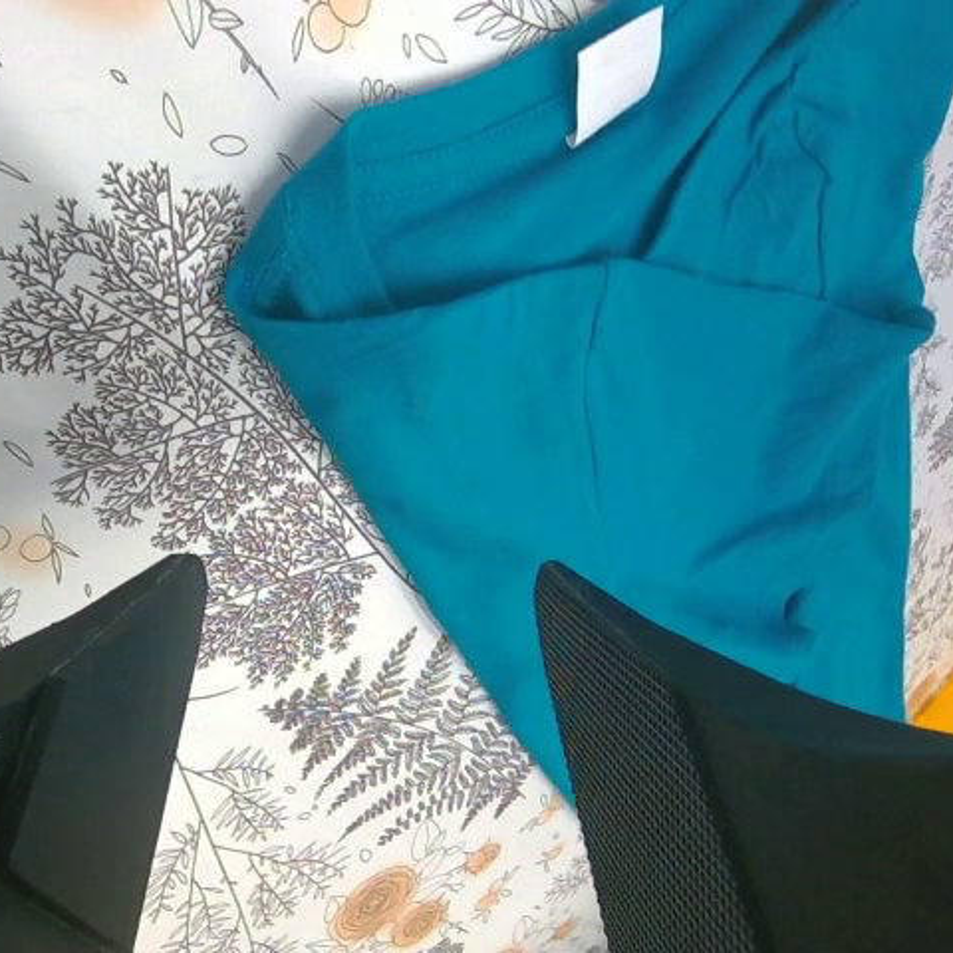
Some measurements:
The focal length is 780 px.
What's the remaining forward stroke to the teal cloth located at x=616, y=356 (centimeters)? around 9.3 centimeters
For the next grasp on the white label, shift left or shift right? right
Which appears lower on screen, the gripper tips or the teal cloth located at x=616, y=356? the gripper tips
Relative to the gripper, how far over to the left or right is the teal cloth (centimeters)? right 7.3 centimeters
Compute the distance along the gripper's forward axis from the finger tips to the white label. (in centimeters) around 11.2 centimeters
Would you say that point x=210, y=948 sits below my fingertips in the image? yes
